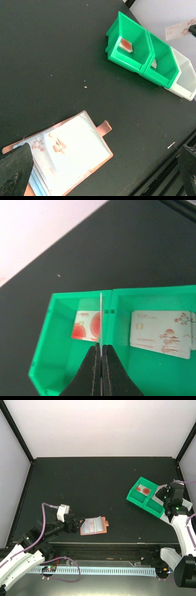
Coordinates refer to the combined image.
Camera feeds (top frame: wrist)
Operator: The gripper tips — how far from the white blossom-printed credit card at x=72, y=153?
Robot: approx 18.7 cm
